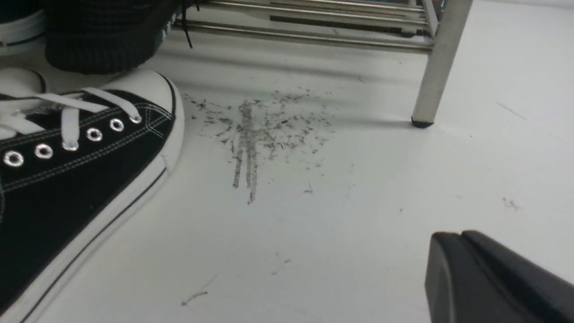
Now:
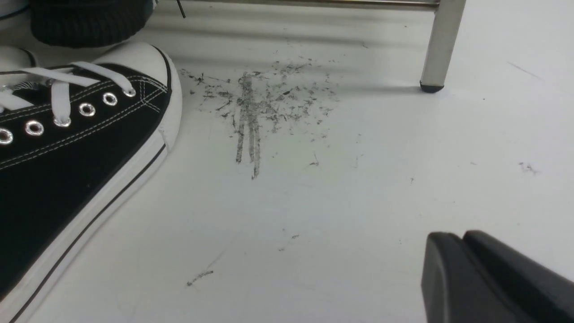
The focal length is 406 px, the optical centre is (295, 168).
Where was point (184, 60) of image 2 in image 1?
[188, 85]
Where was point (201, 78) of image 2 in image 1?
[203, 104]
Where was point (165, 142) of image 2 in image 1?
[166, 166]
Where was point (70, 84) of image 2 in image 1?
[80, 110]
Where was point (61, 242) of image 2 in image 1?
[63, 259]
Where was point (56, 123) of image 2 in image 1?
[65, 147]
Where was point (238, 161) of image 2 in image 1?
[235, 186]
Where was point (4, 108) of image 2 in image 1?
[17, 132]
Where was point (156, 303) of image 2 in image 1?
[150, 322]
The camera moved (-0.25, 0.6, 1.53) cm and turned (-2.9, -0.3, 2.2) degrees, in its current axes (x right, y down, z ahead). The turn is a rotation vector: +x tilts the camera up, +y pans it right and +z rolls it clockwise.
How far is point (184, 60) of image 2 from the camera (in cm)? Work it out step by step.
In image 1: (188, 85)
Lens distortion: small
Corrected for the turn = (188, 85) rotated by (2.9, 0.3, -2.2) degrees = (186, 68)
Disparity in y = 68 − 60 = 8 px, too small to triangulate
Depth by eye ≈ 42.6 cm
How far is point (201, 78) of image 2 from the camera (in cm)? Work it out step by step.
In image 1: (203, 104)
Lens distortion: small
Corrected for the turn = (203, 104) rotated by (2.9, 0.3, -2.2) degrees = (202, 86)
Disparity in y = 86 − 78 = 8 px, too small to triangulate
Depth by eye ≈ 40.3 cm
